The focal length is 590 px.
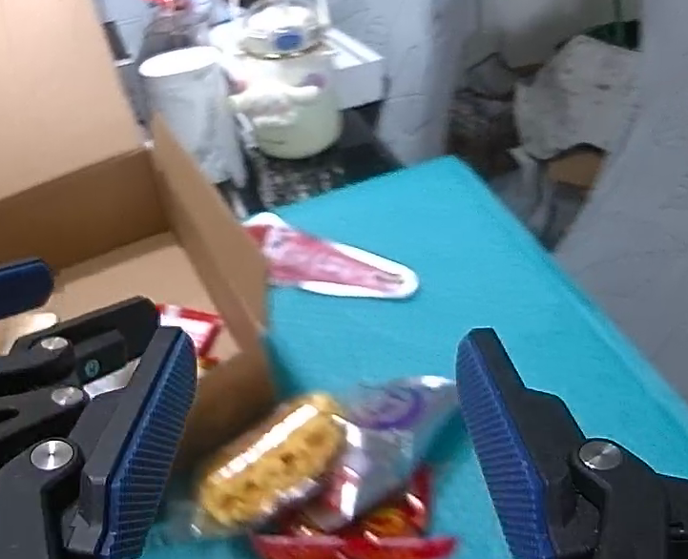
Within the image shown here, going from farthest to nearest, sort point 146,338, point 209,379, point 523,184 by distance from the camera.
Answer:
point 523,184, point 209,379, point 146,338

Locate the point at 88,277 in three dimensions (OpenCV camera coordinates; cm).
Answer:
(-21.4, 0.3, 46.3)

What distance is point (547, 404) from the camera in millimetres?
95

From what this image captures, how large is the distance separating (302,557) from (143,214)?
0.327 meters

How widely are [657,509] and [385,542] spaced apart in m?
0.208

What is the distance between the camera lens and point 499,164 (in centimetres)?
168.5

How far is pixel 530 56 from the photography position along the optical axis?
207.8 centimetres

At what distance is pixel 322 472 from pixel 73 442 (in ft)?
0.661

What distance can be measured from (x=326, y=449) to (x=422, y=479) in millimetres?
73

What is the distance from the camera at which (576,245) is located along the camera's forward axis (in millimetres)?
693

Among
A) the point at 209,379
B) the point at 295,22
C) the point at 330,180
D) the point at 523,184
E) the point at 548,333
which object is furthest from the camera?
the point at 523,184

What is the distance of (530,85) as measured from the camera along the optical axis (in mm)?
1758

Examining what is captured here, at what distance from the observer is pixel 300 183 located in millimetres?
574

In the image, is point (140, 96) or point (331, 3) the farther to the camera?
point (331, 3)

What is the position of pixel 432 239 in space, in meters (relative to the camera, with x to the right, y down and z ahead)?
(0.070, -0.030, 0.461)

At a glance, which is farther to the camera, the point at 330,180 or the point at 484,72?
the point at 484,72

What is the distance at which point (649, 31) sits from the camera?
557mm

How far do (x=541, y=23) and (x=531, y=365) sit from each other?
2.020m

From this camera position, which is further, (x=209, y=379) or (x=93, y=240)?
(x=93, y=240)

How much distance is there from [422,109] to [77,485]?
625 mm

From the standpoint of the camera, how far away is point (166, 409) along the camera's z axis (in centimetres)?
10.0

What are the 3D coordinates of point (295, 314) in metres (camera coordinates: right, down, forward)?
(-0.035, 0.026, 0.428)

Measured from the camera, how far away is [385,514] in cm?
27.9
